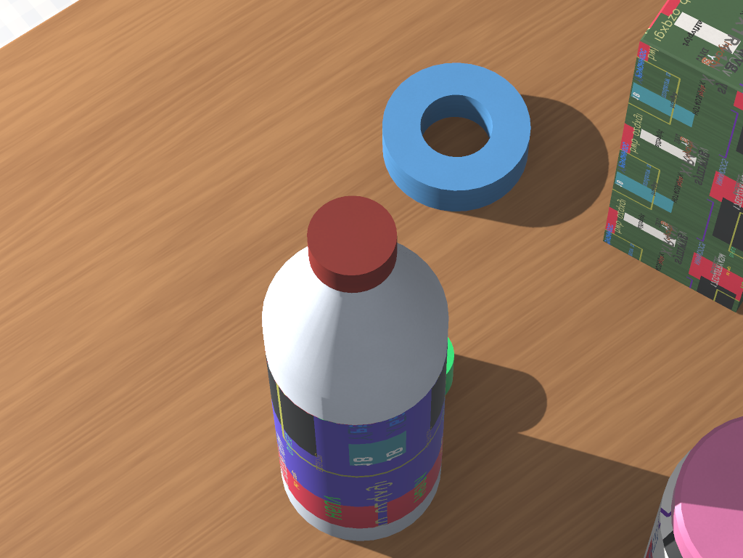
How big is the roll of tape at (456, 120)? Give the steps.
Real size ≈ 6.8 cm
Endpoints: (456, 63), (456, 211)
Size in pixels = 211 - 63 = 148 px
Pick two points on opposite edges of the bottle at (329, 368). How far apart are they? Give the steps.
Real size ≈ 6.5 cm
Endpoints: (267, 368), (445, 368)
Size in pixels = 445 - 267 = 178 px
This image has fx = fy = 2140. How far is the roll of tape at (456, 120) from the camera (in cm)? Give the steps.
Distance from the camera = focal length * real size / size in pixels = 2140 * 6.8 / 148 = 98.3 cm
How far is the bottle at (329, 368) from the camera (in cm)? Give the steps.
Distance from the camera = focal length * real size / size in pixels = 2140 * 6.5 / 178 = 78.1 cm
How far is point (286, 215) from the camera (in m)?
0.949
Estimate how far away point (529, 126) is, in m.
0.946
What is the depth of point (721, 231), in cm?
87.5
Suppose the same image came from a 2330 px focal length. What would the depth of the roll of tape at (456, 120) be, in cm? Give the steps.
Distance from the camera = focal length * real size / size in pixels = 2330 * 6.8 / 148 = 107.1 cm
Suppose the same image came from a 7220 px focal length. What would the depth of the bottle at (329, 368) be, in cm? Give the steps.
Distance from the camera = focal length * real size / size in pixels = 7220 * 6.5 / 178 = 263.7 cm
